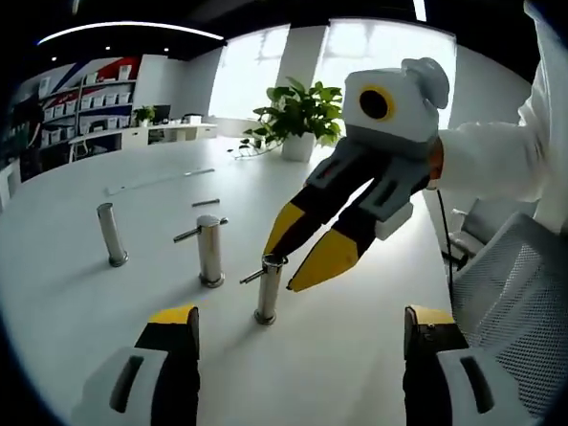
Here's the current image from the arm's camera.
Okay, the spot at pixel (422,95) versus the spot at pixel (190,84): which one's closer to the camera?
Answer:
spot at pixel (422,95)
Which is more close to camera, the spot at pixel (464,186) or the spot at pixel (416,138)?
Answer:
spot at pixel (416,138)
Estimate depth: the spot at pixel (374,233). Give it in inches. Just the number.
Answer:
4.9
